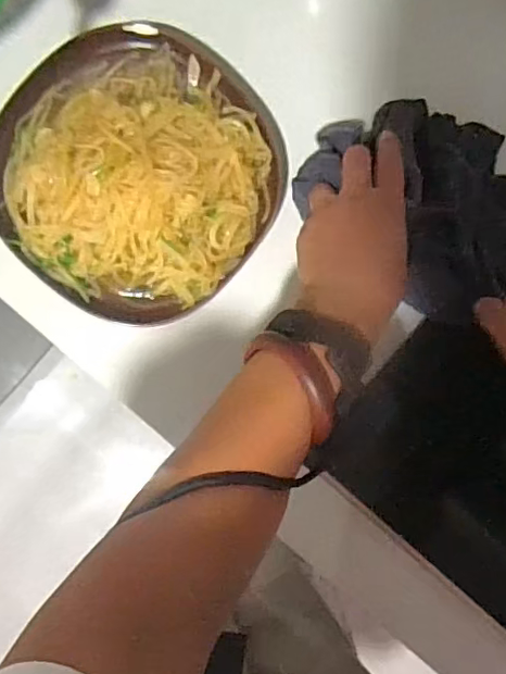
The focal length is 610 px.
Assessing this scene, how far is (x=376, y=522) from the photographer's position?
0.500 m

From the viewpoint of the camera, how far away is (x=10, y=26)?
0.504 meters

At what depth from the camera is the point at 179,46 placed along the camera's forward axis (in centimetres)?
48.2

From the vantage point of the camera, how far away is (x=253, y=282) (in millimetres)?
523

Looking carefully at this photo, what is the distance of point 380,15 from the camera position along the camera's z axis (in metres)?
0.534

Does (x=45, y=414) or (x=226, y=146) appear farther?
(x=45, y=414)

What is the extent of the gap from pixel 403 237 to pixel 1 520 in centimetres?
111.3

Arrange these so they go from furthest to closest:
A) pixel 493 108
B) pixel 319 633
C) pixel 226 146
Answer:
pixel 319 633, pixel 493 108, pixel 226 146

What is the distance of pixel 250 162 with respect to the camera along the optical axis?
48.1cm

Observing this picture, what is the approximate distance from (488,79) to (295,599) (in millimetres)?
594

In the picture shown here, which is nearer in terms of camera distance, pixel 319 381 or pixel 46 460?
pixel 319 381

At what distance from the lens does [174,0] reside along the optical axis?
0.526m

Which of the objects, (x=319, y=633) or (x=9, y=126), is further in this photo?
(x=319, y=633)

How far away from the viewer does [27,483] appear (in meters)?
1.262

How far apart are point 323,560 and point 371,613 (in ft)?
0.202

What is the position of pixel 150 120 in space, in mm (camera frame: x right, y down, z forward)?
(-73, -154, 461)

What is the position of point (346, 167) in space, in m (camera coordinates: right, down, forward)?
(0.069, -0.121, 0.454)

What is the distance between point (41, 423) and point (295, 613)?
2.535ft

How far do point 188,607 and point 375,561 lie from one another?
10.06 inches

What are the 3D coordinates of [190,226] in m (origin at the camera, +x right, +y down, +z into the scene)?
(-0.045, -0.080, 0.460)

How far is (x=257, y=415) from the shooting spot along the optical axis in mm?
331

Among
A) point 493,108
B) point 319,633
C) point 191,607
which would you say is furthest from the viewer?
point 319,633

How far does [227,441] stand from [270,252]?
9.24 inches
